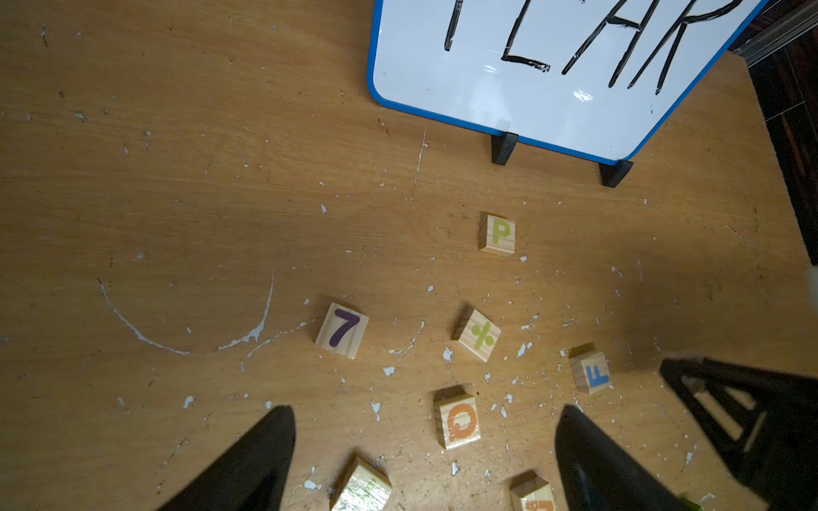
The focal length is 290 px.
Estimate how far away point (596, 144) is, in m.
0.306
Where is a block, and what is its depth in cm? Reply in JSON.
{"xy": [345, 323], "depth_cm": 20.5}
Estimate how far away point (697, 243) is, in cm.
38.5
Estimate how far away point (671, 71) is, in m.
0.262
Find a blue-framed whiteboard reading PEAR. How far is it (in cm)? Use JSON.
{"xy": [569, 73], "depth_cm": 25.5}
